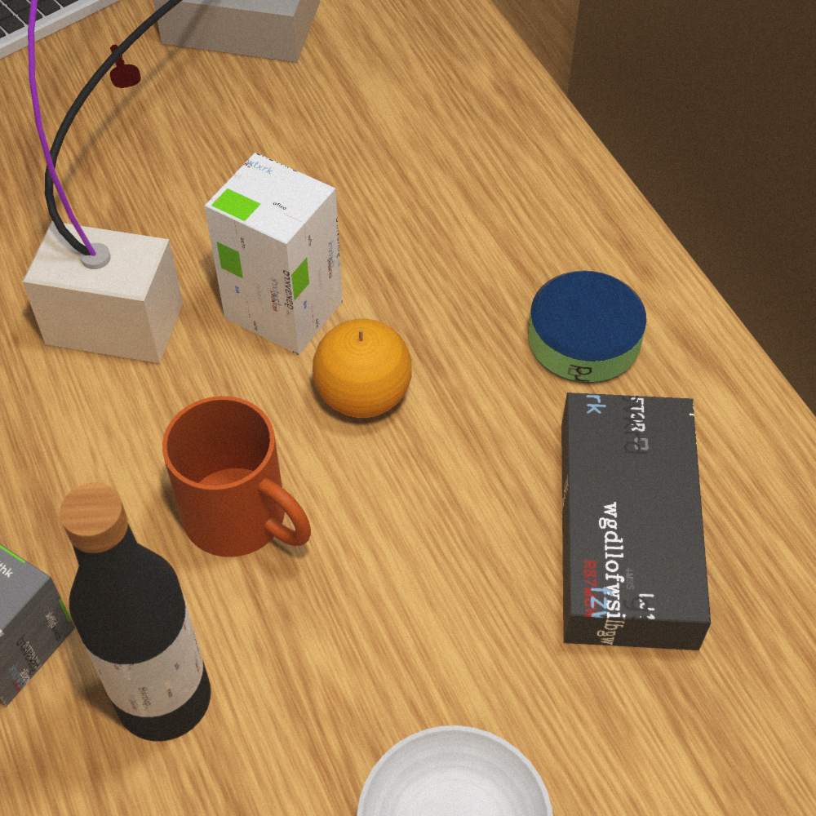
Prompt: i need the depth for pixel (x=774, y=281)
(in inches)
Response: Roughly 61.8 inches.

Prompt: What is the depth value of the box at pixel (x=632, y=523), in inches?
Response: Roughly 33.4 inches.

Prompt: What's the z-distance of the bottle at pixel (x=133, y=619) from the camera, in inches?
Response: Roughly 27.0 inches.

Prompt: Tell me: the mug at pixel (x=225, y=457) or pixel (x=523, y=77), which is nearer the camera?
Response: The mug at pixel (x=225, y=457).

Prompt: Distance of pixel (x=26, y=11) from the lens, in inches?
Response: Roughly 46.4 inches.

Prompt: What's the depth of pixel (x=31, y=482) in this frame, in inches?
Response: Roughly 36.0 inches.

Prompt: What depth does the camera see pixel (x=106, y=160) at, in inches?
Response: Roughly 43.1 inches.

